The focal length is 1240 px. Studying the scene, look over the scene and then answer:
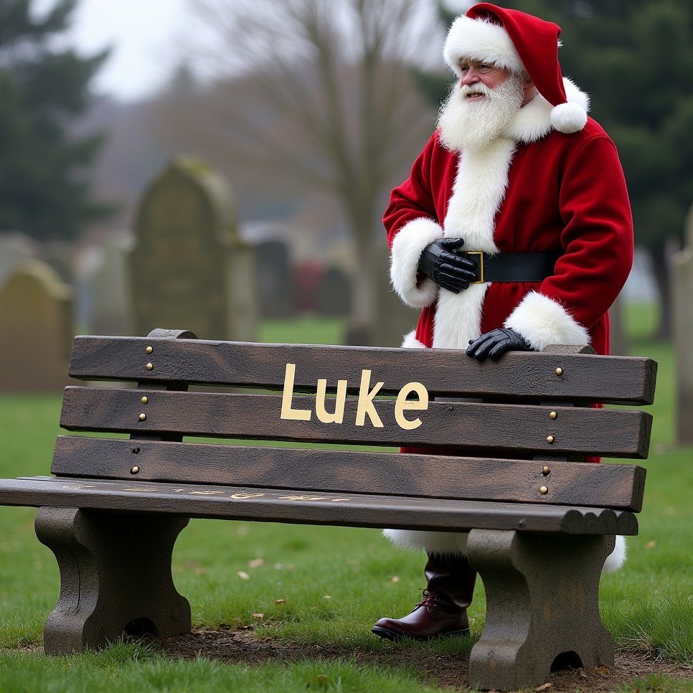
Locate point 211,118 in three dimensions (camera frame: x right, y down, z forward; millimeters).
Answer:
(-3304, -5595, 30584)

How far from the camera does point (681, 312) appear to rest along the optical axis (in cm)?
951

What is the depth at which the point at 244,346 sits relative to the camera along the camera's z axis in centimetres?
404

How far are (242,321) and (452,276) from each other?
9.62 meters

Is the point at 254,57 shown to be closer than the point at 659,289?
No

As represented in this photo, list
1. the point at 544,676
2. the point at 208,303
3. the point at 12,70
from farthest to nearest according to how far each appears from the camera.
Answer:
the point at 12,70, the point at 208,303, the point at 544,676

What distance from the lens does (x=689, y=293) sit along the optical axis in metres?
9.42

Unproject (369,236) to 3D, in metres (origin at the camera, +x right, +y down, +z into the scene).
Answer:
(0.47, -2.31, 26.09)

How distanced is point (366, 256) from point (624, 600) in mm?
21021

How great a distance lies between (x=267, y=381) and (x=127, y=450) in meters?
0.54

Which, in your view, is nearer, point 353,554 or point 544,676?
point 544,676

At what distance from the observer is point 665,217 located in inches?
779

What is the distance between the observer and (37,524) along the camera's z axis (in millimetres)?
3830

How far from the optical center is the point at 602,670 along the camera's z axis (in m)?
3.73

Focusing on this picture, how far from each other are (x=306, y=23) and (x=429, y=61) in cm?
260

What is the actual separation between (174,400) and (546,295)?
4.11 feet

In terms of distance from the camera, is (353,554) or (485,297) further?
(353,554)

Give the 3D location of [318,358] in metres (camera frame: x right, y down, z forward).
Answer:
(-0.09, 0.04, 3.95)

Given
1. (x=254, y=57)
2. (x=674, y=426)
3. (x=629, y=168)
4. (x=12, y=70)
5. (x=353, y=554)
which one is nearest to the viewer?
(x=353, y=554)

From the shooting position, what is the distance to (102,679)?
345 centimetres

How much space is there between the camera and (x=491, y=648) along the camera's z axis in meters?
3.41

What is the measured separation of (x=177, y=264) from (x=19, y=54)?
2181cm

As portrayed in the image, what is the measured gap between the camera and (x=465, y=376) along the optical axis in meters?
3.75
